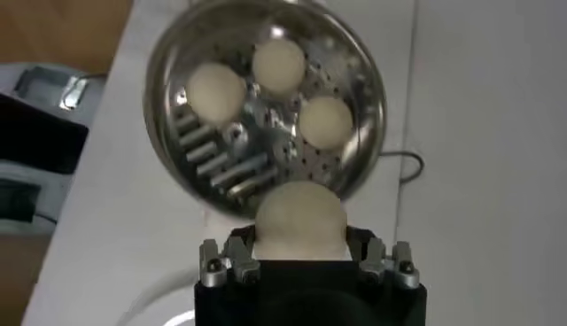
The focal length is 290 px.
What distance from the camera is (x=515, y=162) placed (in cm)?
58.2

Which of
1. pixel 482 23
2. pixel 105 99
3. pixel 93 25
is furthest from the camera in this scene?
pixel 93 25

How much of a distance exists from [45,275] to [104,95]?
1.014 feet

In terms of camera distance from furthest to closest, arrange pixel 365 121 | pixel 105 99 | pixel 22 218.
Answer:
pixel 22 218 > pixel 105 99 > pixel 365 121

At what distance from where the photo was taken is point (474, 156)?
575 millimetres

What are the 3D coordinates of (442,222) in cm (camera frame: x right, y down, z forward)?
(29.2, 11.0, 54.1)

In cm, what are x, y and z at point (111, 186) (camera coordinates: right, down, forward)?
(-29.9, 3.8, 49.0)

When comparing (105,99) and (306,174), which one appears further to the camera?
(105,99)

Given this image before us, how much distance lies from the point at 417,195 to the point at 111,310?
0.57 meters

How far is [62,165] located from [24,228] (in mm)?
245

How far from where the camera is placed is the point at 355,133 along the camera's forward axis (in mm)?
401

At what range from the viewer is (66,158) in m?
0.91

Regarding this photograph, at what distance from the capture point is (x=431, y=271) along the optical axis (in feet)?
1.69

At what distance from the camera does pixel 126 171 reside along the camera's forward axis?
49.9 cm

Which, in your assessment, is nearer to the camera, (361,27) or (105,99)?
(105,99)

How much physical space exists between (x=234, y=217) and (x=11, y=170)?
1008 millimetres

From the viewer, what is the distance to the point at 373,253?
16.7 centimetres

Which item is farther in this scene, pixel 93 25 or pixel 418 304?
pixel 93 25

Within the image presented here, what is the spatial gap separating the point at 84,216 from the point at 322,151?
0.40 m

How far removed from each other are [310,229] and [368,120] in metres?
0.23

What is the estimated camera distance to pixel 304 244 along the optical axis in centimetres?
20.7

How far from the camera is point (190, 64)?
1.329 feet

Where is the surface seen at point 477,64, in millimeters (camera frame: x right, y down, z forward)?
(407, -213, 612)
